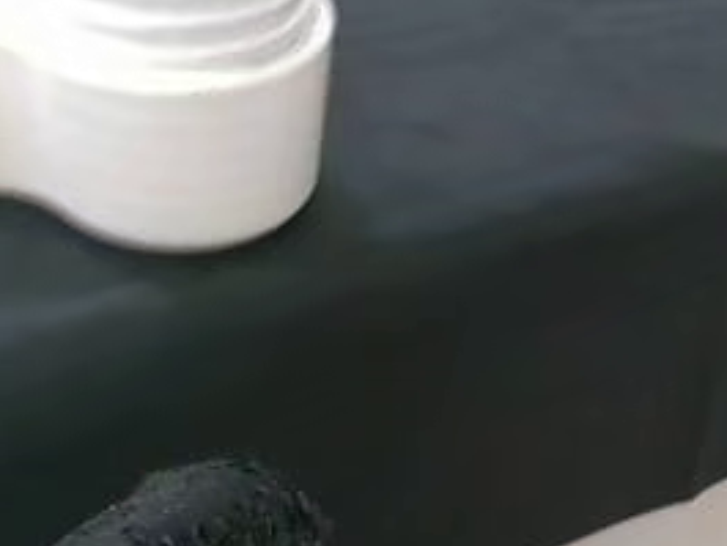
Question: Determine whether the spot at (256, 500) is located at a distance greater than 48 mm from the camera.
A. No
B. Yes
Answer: B

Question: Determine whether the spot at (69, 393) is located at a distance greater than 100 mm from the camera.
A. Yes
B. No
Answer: A

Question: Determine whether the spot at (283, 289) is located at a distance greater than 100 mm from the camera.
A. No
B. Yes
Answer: B

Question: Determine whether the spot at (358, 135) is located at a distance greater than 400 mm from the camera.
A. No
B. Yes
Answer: A

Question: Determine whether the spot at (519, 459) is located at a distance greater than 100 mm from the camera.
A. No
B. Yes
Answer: B

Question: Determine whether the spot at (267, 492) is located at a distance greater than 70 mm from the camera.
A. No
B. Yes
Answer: B

